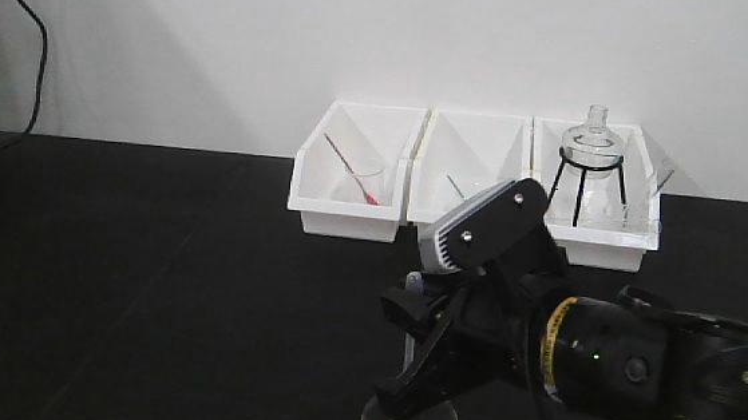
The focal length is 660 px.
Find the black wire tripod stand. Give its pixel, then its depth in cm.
(618, 163), 95.3 cm
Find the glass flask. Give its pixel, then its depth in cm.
(592, 149), 84.7 cm
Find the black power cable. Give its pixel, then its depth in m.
(42, 66), 1.139 m
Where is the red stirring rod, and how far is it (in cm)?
(369, 199), 99.4 cm
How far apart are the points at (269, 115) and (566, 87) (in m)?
0.48
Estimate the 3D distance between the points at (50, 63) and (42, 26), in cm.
6.4
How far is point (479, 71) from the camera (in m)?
1.00
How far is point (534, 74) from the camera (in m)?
0.98
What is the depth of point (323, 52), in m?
1.04
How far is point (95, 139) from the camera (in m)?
1.20
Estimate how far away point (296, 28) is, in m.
1.03
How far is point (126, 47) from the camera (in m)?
1.11
